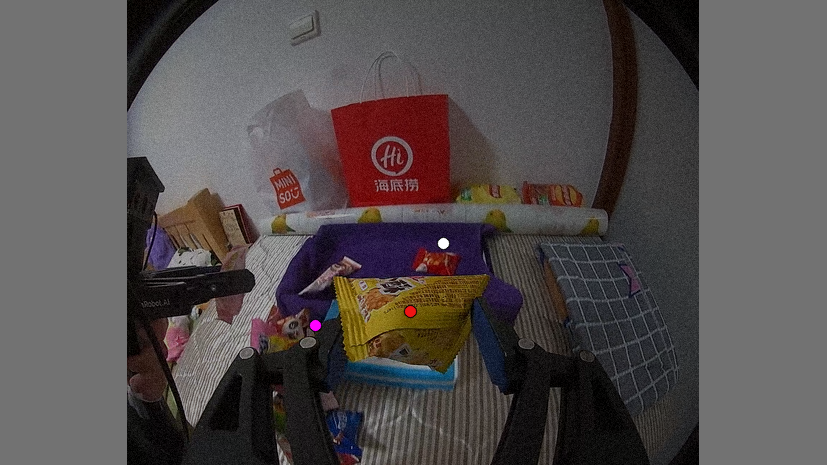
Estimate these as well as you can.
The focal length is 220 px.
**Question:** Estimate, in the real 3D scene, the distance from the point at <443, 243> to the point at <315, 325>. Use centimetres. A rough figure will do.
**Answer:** ~27 cm

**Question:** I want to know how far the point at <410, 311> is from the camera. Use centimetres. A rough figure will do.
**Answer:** ~9 cm

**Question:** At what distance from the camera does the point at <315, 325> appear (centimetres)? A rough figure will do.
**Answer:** ~29 cm

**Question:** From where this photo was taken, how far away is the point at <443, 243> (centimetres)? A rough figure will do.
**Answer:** ~42 cm

